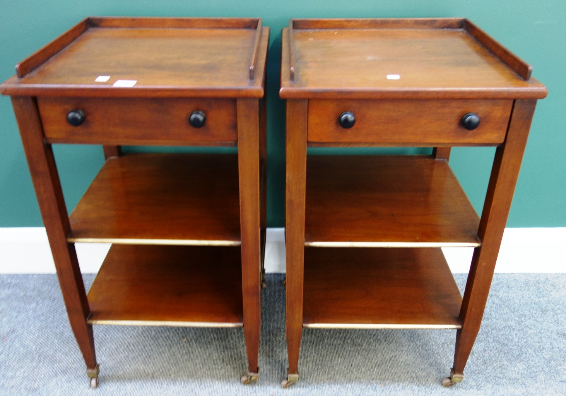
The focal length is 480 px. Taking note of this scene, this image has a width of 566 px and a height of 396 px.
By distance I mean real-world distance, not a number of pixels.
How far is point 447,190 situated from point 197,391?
2.98ft

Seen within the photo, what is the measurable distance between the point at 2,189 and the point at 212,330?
2.84 feet

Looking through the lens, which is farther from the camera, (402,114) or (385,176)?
(385,176)

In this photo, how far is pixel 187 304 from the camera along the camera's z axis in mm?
1326

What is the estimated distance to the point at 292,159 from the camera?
1.03 meters

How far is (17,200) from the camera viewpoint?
65.6 inches

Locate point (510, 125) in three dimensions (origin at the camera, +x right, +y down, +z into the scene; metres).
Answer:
(0.47, -0.15, 1.00)

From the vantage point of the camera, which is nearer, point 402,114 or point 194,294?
point 402,114

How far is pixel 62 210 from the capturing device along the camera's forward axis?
1.13 m

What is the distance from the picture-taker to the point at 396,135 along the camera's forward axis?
1017 millimetres

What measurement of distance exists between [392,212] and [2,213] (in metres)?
1.35

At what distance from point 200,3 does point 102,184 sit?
0.59m

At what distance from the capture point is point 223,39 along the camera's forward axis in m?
1.26

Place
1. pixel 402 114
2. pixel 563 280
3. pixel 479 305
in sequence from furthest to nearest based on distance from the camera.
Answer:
1. pixel 563 280
2. pixel 479 305
3. pixel 402 114

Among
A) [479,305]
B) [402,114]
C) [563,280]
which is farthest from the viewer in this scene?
[563,280]

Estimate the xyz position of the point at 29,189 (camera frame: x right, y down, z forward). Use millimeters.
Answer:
(-869, -29, 1647)

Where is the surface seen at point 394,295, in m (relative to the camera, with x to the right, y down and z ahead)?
(0.32, 0.28, 1.36)

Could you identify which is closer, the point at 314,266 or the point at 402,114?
the point at 402,114

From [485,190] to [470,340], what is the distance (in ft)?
1.92

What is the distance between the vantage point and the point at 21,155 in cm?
158

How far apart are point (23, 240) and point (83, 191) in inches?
12.3

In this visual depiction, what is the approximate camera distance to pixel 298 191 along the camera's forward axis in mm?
1075

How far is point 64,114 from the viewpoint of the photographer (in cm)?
100
